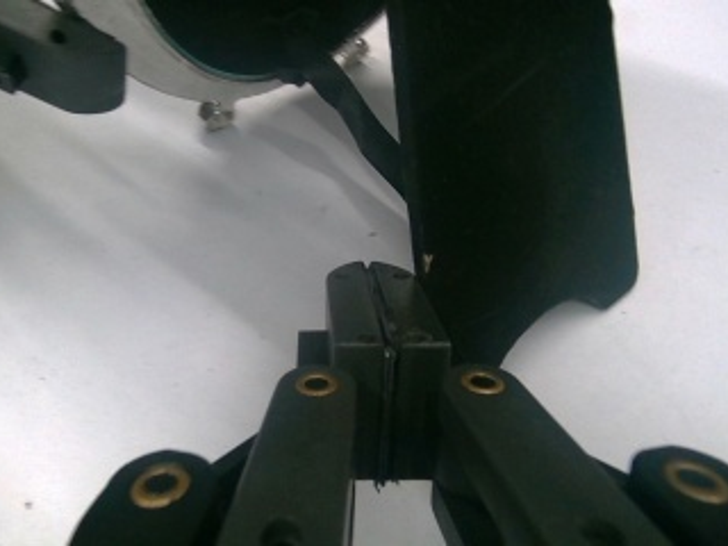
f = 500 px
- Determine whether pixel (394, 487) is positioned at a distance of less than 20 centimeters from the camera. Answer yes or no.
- yes
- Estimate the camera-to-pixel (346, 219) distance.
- 14.8 centimeters
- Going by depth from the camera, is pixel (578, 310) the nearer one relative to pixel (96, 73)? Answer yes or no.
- no
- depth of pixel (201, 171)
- 15.8 centimeters
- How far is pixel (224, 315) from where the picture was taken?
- 13.0 centimeters
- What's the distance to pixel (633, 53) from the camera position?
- 19.4 centimeters
